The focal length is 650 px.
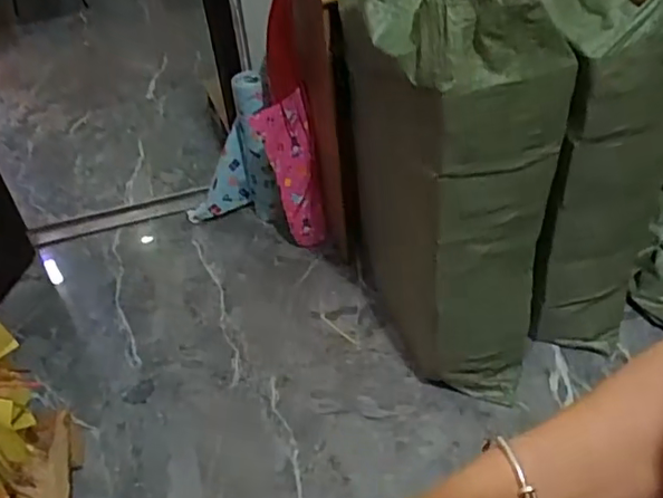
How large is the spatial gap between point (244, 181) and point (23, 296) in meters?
0.812

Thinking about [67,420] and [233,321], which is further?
[233,321]

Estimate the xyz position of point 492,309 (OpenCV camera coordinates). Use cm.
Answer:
(35.4, 13.3, 141.7)

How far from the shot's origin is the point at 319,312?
1.876m

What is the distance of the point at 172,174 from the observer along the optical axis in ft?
8.274

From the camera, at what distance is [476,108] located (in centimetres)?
106.6

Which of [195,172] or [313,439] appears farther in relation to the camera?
[195,172]

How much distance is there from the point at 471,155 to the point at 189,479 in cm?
94.4

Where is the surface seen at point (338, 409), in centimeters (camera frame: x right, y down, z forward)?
(1.8, 39.5, 159.6)

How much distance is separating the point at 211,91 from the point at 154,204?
0.623m

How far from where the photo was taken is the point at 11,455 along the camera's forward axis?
1.194 m

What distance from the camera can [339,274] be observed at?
1964mm

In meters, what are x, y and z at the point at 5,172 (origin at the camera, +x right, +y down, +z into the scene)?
(-1.323, -0.310, 2.620)

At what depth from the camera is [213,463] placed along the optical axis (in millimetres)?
1487

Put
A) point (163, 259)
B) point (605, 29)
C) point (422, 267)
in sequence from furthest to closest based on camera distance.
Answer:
1. point (163, 259)
2. point (422, 267)
3. point (605, 29)

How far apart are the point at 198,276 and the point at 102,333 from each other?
1.084ft

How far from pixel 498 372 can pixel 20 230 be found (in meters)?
1.577

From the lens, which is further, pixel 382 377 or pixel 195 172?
pixel 195 172

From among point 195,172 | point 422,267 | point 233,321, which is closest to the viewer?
point 422,267

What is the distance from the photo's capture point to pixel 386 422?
61.37 inches

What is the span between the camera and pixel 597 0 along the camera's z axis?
1.210 meters

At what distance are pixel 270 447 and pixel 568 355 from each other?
2.616 ft

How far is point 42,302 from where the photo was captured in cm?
212.6
